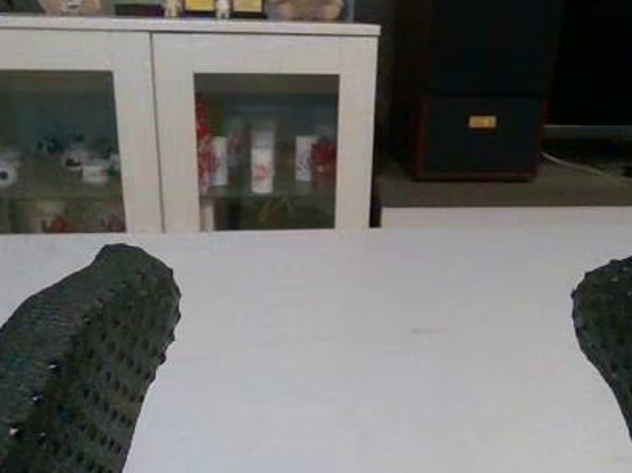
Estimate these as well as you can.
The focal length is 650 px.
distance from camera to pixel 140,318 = 9 cm.
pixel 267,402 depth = 35 cm.
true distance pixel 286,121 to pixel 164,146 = 20 cm.
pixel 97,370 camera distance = 8 cm.
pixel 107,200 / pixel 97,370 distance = 103 cm.
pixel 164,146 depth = 102 cm.
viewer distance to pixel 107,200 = 105 cm.
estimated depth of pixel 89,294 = 8 cm.
